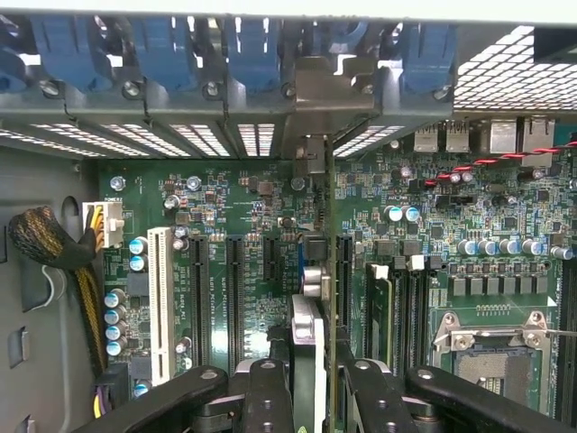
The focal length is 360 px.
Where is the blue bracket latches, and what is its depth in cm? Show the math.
Position in the image: (252, 45)
Endpoints: (228, 56), (278, 54)
Apparent size = sqrt((278 - 228)^2 + (56 - 54)^2) = 50 px
Actual size: about 1.1 cm
Depth = focal length * actual size / apparent size = 360 * 1.1 / 50 = 7.9 cm
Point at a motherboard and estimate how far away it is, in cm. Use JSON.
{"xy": [271, 226], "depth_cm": 20.3}
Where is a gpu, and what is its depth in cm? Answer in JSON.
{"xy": [308, 338], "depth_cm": 12.5}
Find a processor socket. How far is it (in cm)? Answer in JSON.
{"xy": [491, 347], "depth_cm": 21.5}
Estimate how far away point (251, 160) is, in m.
0.20
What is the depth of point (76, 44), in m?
0.08
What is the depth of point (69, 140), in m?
0.13
